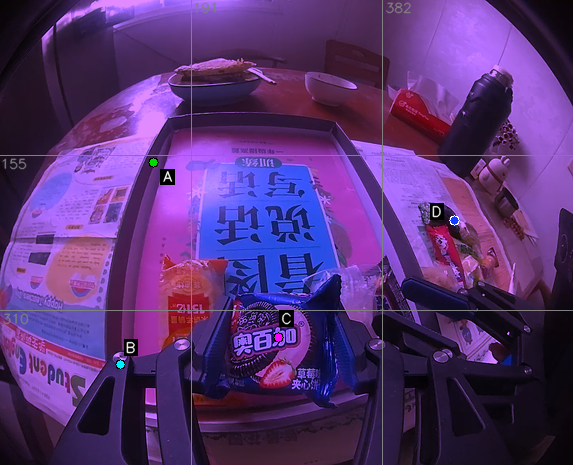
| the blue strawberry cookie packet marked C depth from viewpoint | 0.092m |
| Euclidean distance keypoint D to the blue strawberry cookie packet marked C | 0.272m |
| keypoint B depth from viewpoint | 0.057m |
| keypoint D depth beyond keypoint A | 0.034m |
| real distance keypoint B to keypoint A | 0.199m |
